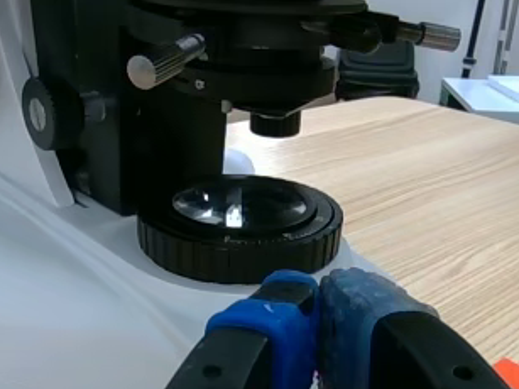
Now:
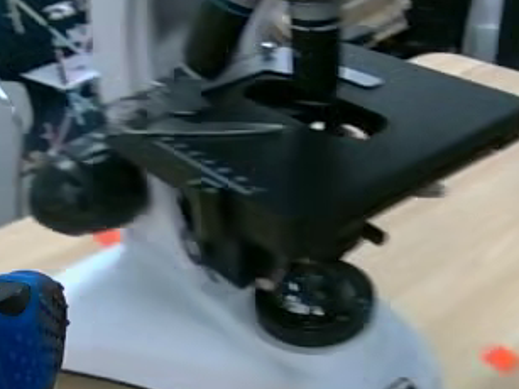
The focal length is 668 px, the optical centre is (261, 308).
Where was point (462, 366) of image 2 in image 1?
hidden
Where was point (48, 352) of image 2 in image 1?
on the gripper
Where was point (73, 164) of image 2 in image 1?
out of view
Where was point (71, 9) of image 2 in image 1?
out of view
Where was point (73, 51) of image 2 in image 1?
out of view
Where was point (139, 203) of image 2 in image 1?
out of view
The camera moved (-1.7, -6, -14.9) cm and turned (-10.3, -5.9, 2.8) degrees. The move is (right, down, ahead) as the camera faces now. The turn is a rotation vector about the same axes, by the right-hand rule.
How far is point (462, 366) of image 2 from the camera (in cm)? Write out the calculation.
Same point in image 1: hidden, so can't triangulate
Depth by eye ≈ 42.3 cm
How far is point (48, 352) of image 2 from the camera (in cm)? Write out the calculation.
Same point in image 1: it moves with the camera, so can't triangulate
Depth by eye ≈ 11.4 cm
